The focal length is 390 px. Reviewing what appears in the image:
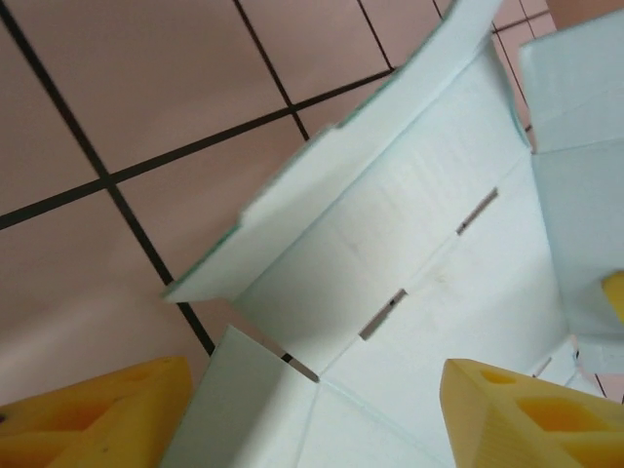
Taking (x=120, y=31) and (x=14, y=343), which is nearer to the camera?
(x=14, y=343)

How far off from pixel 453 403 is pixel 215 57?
17.1 centimetres

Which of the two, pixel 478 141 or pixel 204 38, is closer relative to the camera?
pixel 478 141

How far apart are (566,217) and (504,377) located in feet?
0.301

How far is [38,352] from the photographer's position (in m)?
0.120

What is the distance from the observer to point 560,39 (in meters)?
0.091

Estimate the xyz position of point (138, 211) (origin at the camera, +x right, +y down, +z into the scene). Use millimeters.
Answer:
(-65, -10, 146)

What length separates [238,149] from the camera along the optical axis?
6.98 inches

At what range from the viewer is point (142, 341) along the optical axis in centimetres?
13.9

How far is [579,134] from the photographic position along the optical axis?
0.112 m

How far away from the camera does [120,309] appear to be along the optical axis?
13.6 centimetres

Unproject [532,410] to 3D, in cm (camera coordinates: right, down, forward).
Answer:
(4.1, 3.2, 7.1)

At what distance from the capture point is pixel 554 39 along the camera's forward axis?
0.300 ft

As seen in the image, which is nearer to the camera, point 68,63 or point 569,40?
point 569,40

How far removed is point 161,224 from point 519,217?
0.441 feet

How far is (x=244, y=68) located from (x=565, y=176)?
5.74 inches

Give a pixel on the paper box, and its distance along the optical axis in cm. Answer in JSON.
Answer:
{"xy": [439, 263], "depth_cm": 12.4}

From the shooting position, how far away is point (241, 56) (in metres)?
0.188
